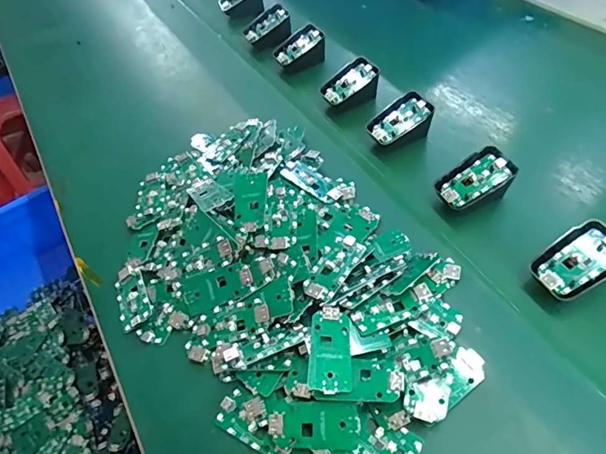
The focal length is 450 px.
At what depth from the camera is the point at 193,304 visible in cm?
38.5

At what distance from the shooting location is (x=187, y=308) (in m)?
0.386

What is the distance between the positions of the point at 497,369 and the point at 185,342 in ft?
0.815

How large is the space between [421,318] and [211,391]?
0.175 m

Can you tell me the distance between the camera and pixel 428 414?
0.302m

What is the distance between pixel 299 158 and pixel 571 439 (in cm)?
32.3

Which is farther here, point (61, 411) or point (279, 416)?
point (61, 411)

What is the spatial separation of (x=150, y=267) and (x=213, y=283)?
79 millimetres

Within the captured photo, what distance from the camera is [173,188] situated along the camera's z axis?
18.60 inches

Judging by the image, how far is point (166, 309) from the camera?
0.394 m

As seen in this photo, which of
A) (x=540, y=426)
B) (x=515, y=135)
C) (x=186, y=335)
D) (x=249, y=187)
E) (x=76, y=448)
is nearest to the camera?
(x=540, y=426)

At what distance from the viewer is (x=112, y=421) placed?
70.2 centimetres

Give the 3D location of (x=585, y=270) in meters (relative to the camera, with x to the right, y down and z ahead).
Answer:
(0.224, 0.034, 0.353)

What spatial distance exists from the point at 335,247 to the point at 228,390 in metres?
0.145

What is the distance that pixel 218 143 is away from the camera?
509mm

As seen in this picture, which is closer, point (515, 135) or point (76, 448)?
point (515, 135)

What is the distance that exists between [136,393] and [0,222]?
666 millimetres

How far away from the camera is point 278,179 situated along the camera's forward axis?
0.435m

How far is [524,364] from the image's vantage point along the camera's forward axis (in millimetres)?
335

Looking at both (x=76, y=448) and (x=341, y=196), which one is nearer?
(x=341, y=196)

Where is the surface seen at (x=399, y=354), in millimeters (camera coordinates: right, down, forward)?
(72, 96, 334)

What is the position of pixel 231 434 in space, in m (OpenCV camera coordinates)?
(-0.053, 0.153, 0.328)

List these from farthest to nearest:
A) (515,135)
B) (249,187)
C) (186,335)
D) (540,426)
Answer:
(515,135), (249,187), (186,335), (540,426)
